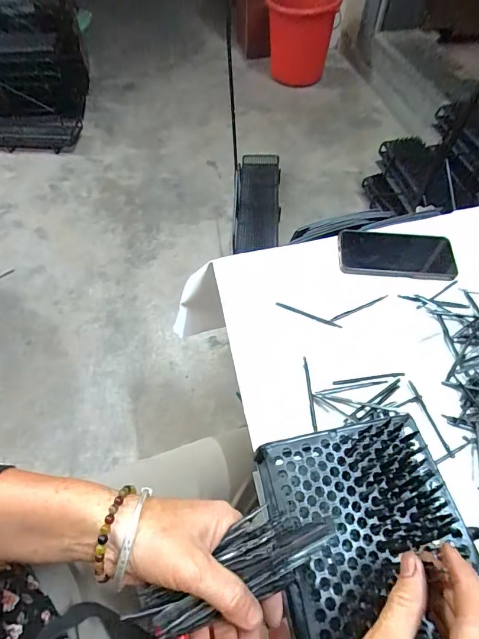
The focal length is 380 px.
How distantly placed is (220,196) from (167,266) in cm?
40.2

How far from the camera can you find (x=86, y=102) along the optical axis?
6.320 ft

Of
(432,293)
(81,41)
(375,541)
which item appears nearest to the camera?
(375,541)

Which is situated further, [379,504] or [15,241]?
[15,241]

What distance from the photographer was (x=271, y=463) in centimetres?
31.9

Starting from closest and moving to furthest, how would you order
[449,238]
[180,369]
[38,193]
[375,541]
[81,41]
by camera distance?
[375,541], [449,238], [180,369], [38,193], [81,41]

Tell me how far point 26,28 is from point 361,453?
182.8 cm

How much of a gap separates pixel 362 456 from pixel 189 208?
4.588 feet

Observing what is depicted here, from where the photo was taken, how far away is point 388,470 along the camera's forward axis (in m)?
0.32

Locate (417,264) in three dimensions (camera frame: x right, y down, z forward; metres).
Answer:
(0.256, -0.080, 0.542)

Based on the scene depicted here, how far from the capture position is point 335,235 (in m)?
0.59

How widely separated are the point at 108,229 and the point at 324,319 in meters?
1.13

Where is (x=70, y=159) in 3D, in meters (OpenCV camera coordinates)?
(-0.769, -0.726, 1.711)

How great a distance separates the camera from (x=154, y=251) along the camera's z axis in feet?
4.58

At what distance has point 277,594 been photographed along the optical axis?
259 millimetres

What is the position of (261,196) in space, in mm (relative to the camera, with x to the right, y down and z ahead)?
(91, -505, 1542)

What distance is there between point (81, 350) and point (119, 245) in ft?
1.37

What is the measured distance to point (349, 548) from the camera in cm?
28.9

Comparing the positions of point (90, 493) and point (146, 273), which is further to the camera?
point (146, 273)

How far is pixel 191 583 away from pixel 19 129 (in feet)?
6.52

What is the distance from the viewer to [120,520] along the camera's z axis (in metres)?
0.25

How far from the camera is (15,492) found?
26.1 centimetres

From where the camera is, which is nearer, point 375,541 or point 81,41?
point 375,541
